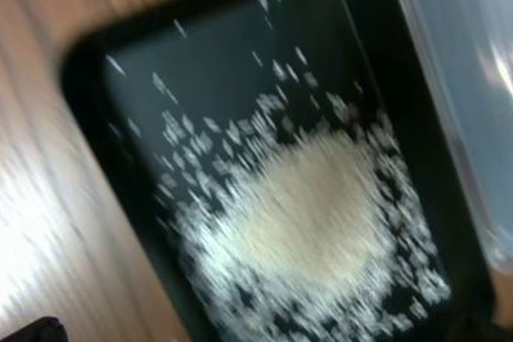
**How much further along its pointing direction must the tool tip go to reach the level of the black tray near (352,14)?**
8.4 in

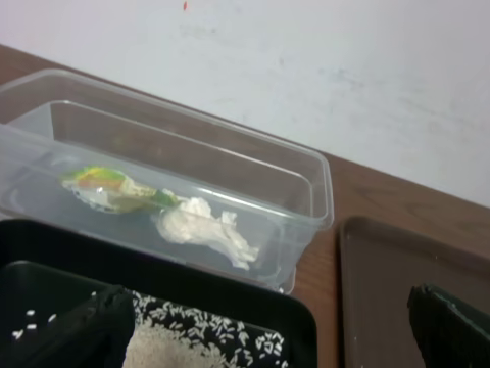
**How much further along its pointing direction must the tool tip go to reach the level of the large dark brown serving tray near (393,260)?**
10.6 in

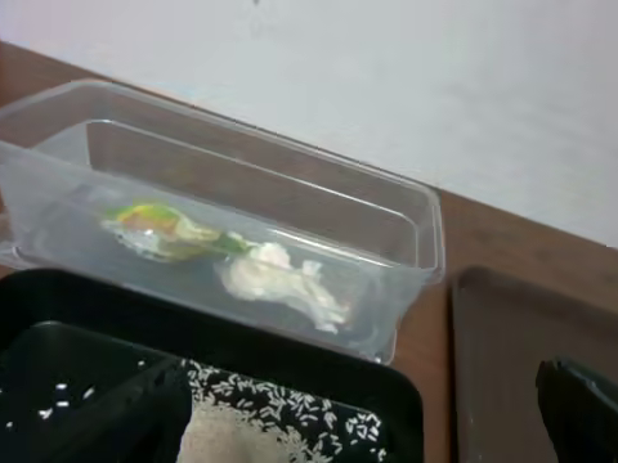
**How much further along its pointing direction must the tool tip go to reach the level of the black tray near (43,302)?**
5.7 in

